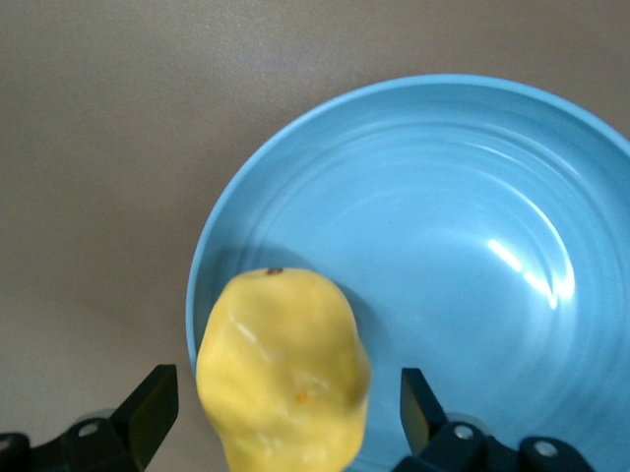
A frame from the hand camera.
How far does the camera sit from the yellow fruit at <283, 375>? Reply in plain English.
The range from the camera to the yellow fruit at <283, 375> is 12.6 cm.
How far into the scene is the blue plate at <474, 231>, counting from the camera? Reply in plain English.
Judging by eye, the blue plate at <474, 231> is 16.4 cm from the camera.
